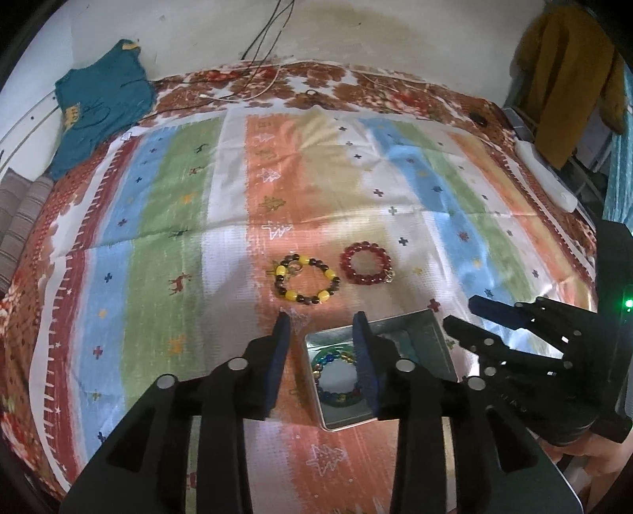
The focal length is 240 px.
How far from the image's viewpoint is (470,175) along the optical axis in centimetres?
54.3

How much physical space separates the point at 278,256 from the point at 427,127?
2.248 ft

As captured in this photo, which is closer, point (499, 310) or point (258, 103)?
point (499, 310)

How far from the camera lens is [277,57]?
0.68m

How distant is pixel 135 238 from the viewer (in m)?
0.30

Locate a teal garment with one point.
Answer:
(99, 107)

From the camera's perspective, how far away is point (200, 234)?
0.30 meters

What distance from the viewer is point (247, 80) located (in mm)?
635

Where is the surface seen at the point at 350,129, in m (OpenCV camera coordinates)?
(0.073, -0.324, 0.537)

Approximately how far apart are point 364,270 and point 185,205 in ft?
0.98

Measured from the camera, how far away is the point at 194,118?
0.51m

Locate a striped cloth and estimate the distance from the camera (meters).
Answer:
(166,222), 0.322 meters

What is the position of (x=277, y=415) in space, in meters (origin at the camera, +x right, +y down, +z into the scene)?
(-0.044, 0.157, 0.208)

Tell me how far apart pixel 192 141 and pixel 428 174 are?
536 millimetres

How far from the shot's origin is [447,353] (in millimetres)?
209

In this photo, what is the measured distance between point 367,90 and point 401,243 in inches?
26.69

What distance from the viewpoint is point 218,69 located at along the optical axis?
647 mm

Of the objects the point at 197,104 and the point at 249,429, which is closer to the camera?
the point at 249,429

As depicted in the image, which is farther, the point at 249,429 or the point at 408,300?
the point at 408,300
